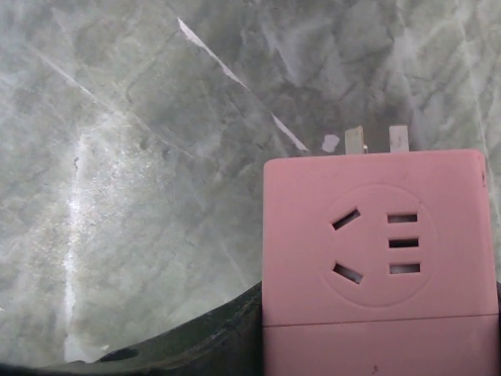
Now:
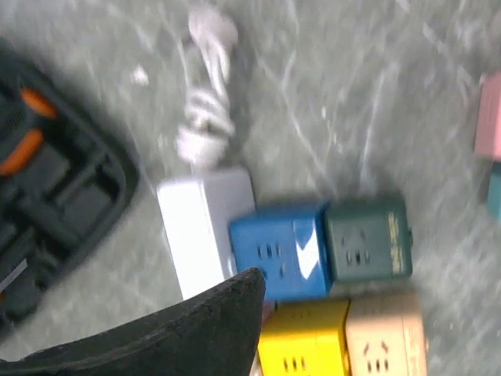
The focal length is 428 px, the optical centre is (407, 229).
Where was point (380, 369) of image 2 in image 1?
out of view
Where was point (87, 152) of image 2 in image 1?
out of view
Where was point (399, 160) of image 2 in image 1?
[159, 311]
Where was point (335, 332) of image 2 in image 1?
out of view
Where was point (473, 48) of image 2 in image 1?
[308, 78]
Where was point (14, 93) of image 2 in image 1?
out of view
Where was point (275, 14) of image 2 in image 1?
out of view
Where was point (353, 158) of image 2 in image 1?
[38, 322]
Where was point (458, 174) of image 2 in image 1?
hidden
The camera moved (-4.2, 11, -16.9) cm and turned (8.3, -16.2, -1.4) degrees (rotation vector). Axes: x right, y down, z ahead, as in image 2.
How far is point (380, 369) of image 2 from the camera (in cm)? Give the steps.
In image 1: out of view, so can't triangulate
Estimated depth: about 31.8 cm
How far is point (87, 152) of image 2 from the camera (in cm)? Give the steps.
In image 1: out of view, so can't triangulate
Estimated depth: about 31.0 cm
